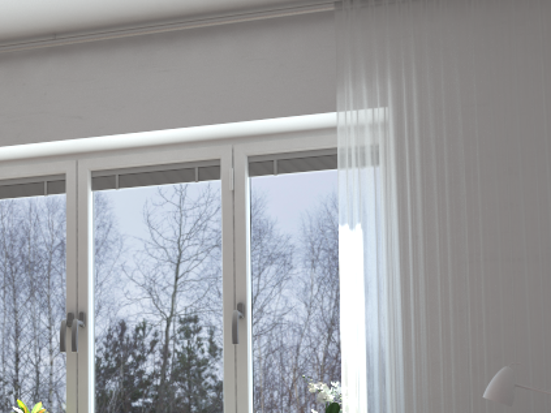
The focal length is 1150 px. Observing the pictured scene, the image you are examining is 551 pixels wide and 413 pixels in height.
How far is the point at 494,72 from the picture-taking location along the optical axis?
14.9 feet

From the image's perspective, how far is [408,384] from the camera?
439 cm

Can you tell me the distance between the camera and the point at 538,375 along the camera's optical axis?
424 cm

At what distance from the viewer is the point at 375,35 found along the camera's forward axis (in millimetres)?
4708

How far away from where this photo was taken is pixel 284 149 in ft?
16.6

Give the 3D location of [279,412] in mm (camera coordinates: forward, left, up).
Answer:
(4887, -16, -879)

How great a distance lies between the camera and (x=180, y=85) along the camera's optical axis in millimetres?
5040

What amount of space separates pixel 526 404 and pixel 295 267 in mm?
1235

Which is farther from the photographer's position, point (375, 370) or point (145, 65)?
point (145, 65)

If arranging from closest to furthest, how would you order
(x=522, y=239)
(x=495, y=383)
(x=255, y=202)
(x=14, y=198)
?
(x=495, y=383), (x=522, y=239), (x=255, y=202), (x=14, y=198)

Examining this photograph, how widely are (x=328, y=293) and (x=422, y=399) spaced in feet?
2.45

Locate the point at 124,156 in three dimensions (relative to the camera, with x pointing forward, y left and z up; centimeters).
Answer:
(531, 68, 22)

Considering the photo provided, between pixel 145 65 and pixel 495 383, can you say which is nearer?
pixel 495 383

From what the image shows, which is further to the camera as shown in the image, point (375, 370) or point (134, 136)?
point (134, 136)

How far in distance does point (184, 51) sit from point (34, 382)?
164cm

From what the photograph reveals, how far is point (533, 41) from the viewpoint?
177 inches

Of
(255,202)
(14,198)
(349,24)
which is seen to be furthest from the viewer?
(14,198)

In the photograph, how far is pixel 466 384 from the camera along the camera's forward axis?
14.2ft

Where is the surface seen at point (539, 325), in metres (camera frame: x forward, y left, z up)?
(4.27, -0.99, -0.44)

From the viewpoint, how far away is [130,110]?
201 inches

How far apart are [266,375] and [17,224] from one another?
143 cm

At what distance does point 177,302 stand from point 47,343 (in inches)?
26.2

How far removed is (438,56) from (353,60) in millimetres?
349
